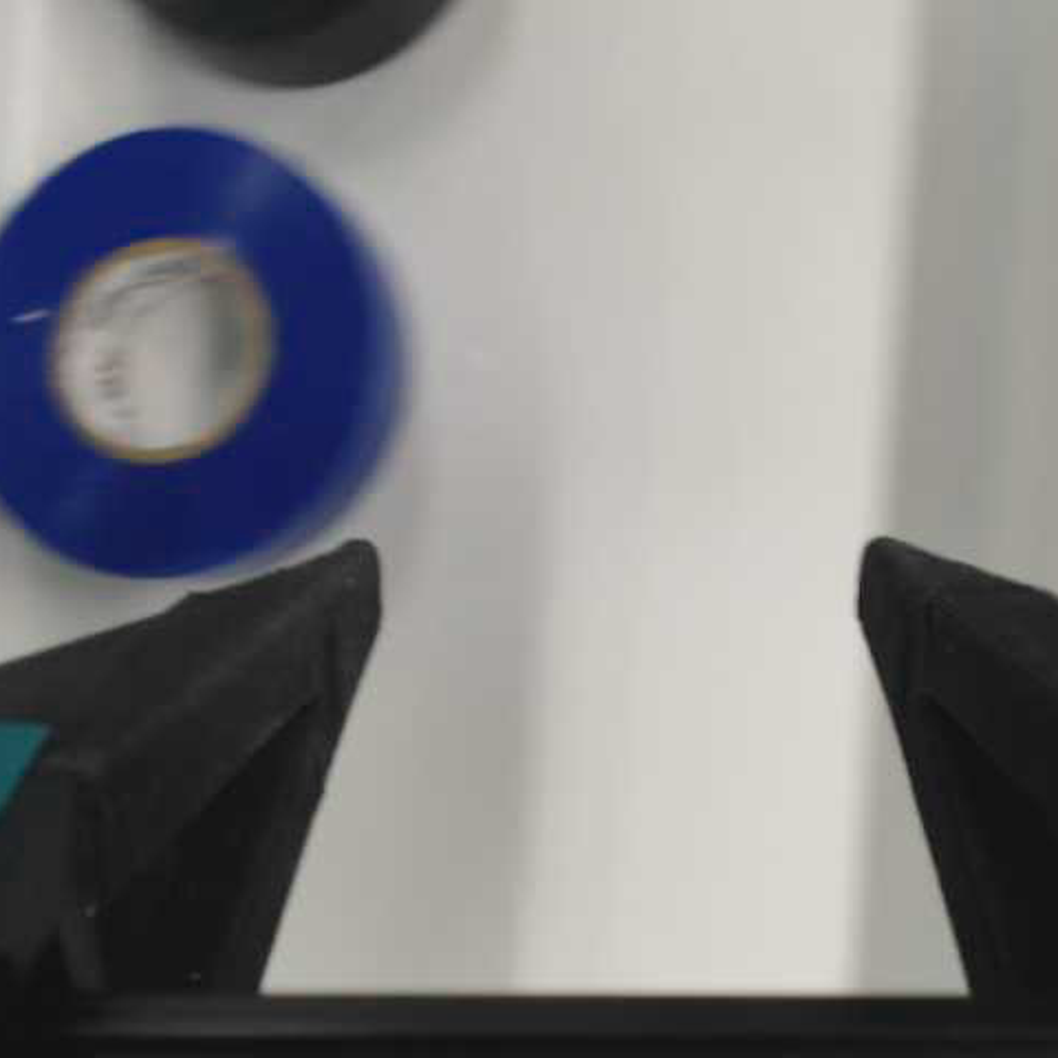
the blue roll width, estimated:
7.2 cm.
